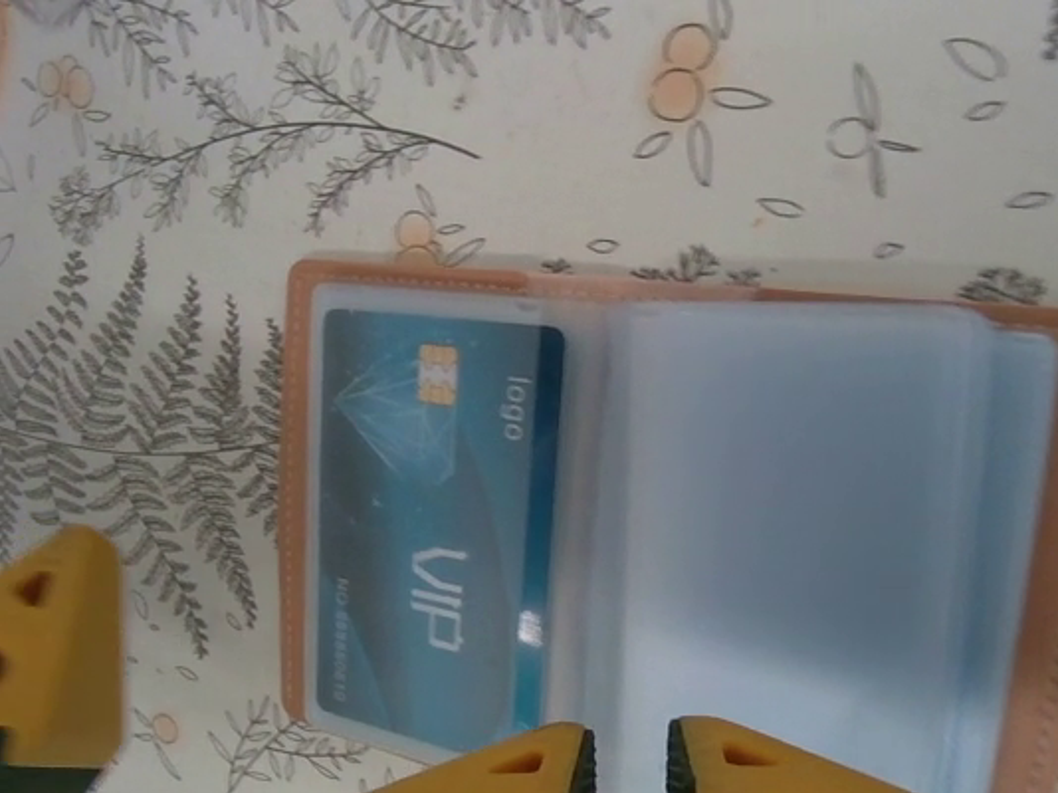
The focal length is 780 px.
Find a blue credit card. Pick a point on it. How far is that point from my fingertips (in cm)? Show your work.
Where the fingertips would meet: pixel (633, 759), depth ≈ 9.4 cm
Blue credit card: pixel (438, 417), depth ≈ 15.0 cm
Ahead = object depth - fingertip depth = 15.0 - 9.4 = 5.6 cm
Right of the fingertips ≈ -3.7 cm
Down from the fingertips ≈ -4.5 cm
Total distance = sqrt(ahead^2 + right^2 + down^2) = sqrt(5.6^2 + (-3.7)^2 + (-4.5)^2) = 8.1 cm
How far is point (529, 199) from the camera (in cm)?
14.9
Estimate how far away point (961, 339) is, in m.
0.115
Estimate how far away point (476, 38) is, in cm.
14.9
